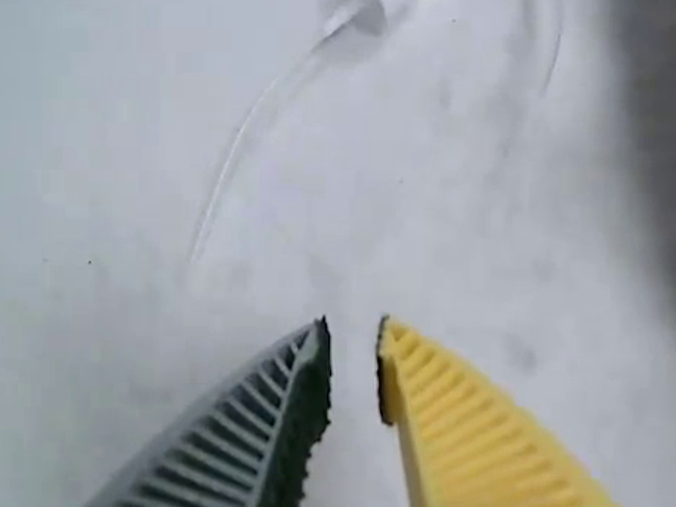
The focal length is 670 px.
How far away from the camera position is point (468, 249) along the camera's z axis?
192mm

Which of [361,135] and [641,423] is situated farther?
[361,135]

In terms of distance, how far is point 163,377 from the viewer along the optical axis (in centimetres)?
20.1

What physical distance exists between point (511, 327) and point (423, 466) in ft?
0.298

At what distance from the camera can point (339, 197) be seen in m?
0.210

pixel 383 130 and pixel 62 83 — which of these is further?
pixel 62 83

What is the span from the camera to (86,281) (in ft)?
0.731

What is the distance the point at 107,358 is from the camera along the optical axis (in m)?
0.209

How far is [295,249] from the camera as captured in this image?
8.15 inches

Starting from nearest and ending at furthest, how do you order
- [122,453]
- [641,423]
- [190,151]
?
1. [641,423]
2. [122,453]
3. [190,151]

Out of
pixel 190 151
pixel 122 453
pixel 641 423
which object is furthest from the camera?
pixel 190 151

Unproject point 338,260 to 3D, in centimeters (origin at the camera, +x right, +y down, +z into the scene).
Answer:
(0.0, 0.2, 20.2)

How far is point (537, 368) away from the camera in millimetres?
173

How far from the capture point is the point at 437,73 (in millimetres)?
220

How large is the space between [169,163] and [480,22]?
118mm

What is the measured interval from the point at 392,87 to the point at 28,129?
0.462 feet

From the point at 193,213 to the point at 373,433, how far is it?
94 millimetres

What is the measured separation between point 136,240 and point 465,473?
0.159 meters

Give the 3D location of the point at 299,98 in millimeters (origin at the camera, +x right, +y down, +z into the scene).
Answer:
(-13, -54, 231)

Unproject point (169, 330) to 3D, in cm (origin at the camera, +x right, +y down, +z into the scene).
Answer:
(-5.1, 2.3, 20.7)

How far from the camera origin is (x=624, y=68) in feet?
0.663

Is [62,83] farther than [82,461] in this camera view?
Yes

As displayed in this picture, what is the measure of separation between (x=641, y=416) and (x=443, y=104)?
110 millimetres
